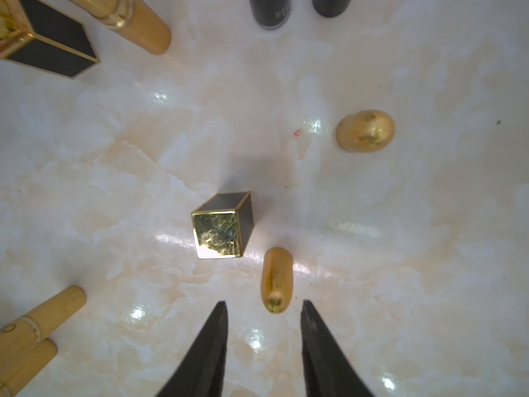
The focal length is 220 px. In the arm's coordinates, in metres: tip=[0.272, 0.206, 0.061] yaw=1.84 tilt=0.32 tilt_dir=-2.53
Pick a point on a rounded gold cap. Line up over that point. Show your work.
Rounded gold cap: pixel (277, 280)
Going straight down, the gripper lands at: (268, 295)
Gap right in the image ≈ 0.003 m
Gap up in the image ≈ 0.004 m
Image right, in the arm's axes = (cos(yaw), sin(yaw)) = (cos(1.84), sin(1.84)) = (-0.266, 0.964)
Image up, in the arm's axes = (-sin(yaw), cos(yaw)) = (-0.964, -0.266)
Move = gap right × image right + gap up × image up = 0.003 × (-0.266, 0.964) + 0.004 × (-0.964, -0.266) = (-0.005, 0.002) m
New position = tip + move = (0.272, 0.206) + (-0.005, 0.002) = (0.267, 0.208) m
Length of the move = √((-0.005)² + 0.002²) = 0.005 m
Already lined up (within 0.02 m)? 0.005 < 0.02, so yes
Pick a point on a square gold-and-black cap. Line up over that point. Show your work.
Square gold-and-black cap: pixel (222, 225)
Going straight down, the gripper lands at: (268, 295)
Gap right in the image ≈ -0.022 m
Gap up in the image ≈ 0.033 m
Image right, in the arm's axes = (cos(yaw), sin(yaw)) = (cos(1.84), sin(1.84)) = (-0.266, 0.964)
Image up, in the arm's axes = (-sin(yaw), cos(yaw)) = (-0.964, -0.266)
Move = gap right × image right + gap up × image up = -0.022 × (-0.266, 0.964) + 0.033 × (-0.964, -0.266) = (-0.026, -0.030) m
New position = tip + move = (0.272, 0.206) + (-0.026, -0.030) = (0.246, 0.176) m
Length of the move = √((-0.026)² + (-0.030)²) = 0.040 m
Already lined up (within 0.02 m)? 0.040 ≥ 0.02, so no
